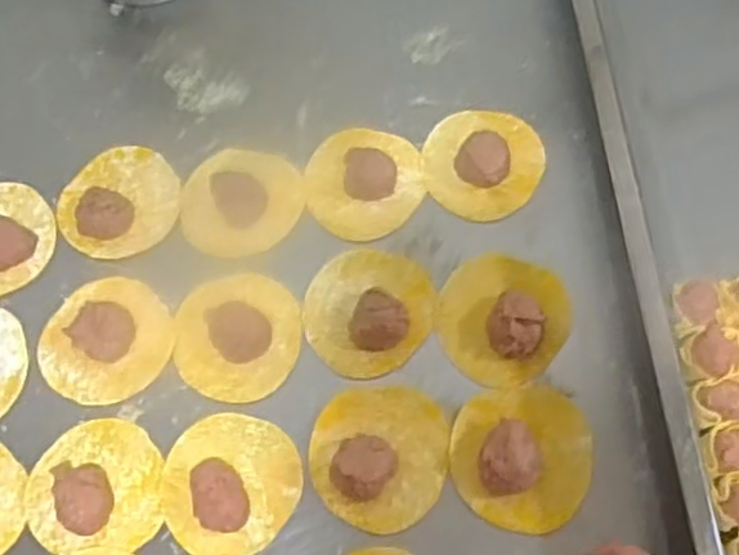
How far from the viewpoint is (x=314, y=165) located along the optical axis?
0.54 meters

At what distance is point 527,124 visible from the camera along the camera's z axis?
1.789ft

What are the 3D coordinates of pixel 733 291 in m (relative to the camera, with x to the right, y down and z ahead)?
(0.208, 0.008, 0.455)

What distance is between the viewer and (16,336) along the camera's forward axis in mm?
522

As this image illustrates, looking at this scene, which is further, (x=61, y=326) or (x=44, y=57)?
(x=44, y=57)

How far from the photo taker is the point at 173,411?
49.1 centimetres

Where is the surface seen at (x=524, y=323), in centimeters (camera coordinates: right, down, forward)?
(9.2, 2.8, 47.6)

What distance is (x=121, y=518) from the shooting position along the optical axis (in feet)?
1.53

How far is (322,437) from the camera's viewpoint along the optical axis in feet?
1.55

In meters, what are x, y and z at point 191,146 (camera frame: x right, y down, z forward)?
(-0.124, -0.091, 0.565)

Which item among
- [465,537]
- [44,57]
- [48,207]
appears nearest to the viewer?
[465,537]

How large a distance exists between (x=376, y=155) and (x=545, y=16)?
16.7 cm

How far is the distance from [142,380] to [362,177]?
0.19m

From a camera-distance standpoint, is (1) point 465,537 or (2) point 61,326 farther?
(2) point 61,326

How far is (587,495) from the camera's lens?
0.45 meters

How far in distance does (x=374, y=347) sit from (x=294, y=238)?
0.10 m

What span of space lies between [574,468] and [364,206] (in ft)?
0.69

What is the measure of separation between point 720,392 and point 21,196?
0.46m

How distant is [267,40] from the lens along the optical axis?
23.68 inches

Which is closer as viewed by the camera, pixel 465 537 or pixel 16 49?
pixel 465 537

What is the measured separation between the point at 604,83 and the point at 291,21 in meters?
0.24

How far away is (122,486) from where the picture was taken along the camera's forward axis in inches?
18.71

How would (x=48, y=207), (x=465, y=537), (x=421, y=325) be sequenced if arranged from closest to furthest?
(x=465, y=537) < (x=421, y=325) < (x=48, y=207)
